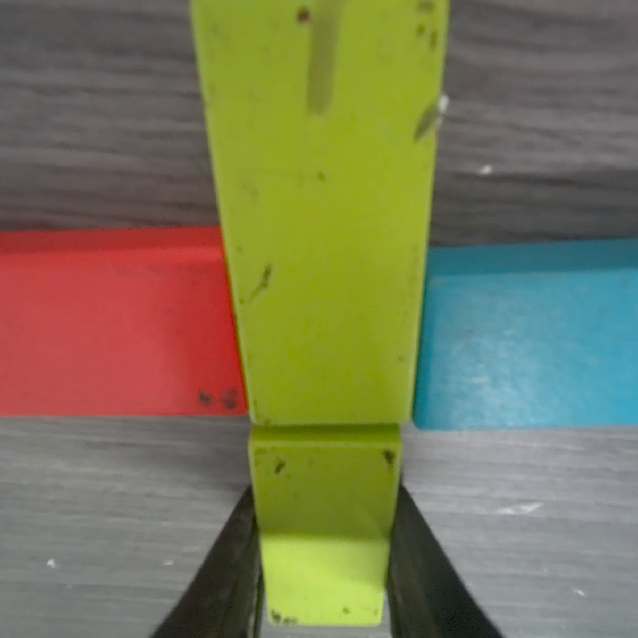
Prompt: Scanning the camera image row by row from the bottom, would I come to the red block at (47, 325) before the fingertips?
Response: no

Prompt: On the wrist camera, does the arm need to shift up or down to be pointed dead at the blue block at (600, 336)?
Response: up

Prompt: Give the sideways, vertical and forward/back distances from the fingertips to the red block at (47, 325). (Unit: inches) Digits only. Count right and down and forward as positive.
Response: -1.8, -2.3, -0.4

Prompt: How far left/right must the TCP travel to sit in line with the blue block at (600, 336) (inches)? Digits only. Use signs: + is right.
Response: 1.8

